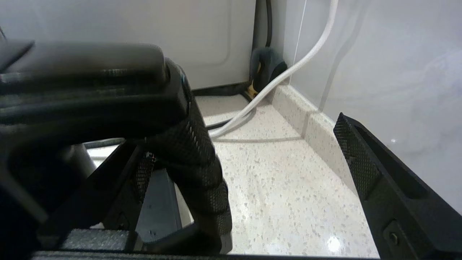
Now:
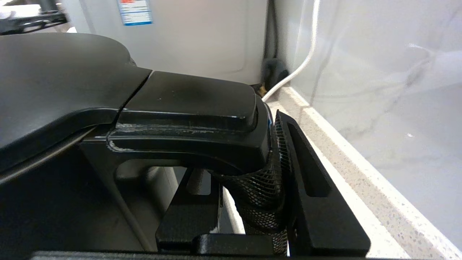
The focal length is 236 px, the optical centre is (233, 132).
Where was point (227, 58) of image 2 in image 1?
[203, 46]
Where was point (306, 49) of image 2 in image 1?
[315, 31]
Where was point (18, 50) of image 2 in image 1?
out of view
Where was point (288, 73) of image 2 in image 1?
[287, 66]
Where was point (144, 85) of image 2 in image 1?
on the gripper
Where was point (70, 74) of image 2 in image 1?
out of view
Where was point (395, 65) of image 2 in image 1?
out of view
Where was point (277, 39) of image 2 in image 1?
[270, 23]
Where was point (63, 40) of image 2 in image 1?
out of view
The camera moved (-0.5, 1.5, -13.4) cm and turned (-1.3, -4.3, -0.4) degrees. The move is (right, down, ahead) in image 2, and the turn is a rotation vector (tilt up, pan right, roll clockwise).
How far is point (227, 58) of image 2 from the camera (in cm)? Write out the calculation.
Match in image 1: (203, 46)
Lens distortion: small
Without the rotation = (203, 46) rotated by (1.3, 4.3, 0.4) degrees = (221, 40)
Shift in y = 40 - 58 = -18 px
Pixels from centre = 40 - 132 = -92 px
Depth = (focal length * move down - pixels from centre * move ahead) / shift = (236 * 1.5 - (-92) * (-13.4)) / (-18) = (354 - 1232.8) / (-18) = -878.8 / (-18) = 48.8 cm
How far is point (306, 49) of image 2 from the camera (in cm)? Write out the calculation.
Match in image 1: (315, 31)
Lens distortion: small
Without the rotation = (315, 31) rotated by (1.3, 4.3, 0.4) degrees = (337, 22)
Shift in x = 337 - 306 = 31 px
Pixels from centre = 337 - 233 = 104 px
Depth = (focal length * move right - pixels from centre * move ahead) / shift = (236 * (-0.5) - 104 * (-13.4)) / 31 = (-118 - (-1393.6)) / 31 = 1275.6 / 31 = 41.1 cm
